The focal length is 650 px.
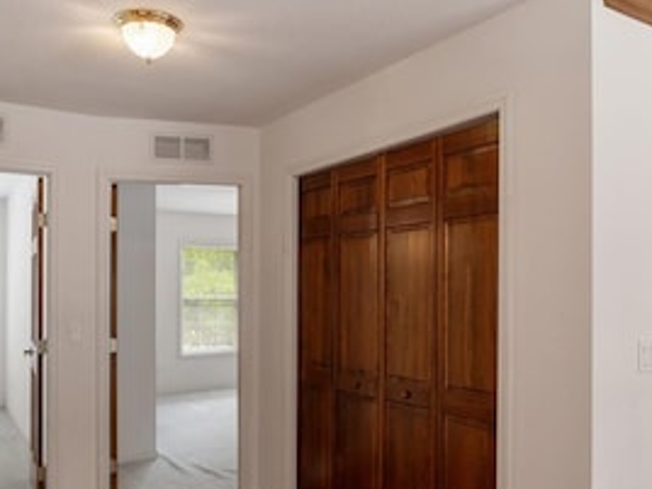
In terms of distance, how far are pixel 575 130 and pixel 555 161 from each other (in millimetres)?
128

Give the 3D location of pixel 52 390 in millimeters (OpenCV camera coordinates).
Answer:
(-1663, 894, 3794)

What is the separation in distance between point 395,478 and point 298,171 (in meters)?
1.89

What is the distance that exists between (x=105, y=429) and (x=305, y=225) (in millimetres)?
1785

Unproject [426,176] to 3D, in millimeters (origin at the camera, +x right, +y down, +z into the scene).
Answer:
(471, -307, 3176)

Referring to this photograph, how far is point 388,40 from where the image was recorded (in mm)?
3004

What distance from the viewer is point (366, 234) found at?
3.56m

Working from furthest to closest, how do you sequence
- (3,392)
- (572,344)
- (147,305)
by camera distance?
1. (3,392)
2. (147,305)
3. (572,344)

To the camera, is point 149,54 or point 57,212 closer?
point 149,54

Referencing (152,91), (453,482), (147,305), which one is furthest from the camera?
(147,305)

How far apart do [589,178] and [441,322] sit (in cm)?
96

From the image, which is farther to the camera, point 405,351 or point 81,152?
point 81,152

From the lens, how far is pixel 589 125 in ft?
7.82

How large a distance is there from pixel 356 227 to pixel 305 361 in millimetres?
952

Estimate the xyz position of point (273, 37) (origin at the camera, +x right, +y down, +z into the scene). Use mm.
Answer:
(-240, -893, 2959)

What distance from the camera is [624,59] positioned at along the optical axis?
2.50 m

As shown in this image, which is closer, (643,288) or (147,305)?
(643,288)

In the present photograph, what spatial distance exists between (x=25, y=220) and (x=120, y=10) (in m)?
4.51

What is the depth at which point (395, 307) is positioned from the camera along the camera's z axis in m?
3.33

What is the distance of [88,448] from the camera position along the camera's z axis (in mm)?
3842

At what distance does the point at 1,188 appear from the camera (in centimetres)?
708

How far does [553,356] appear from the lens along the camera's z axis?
2.44m

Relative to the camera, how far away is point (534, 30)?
2605mm
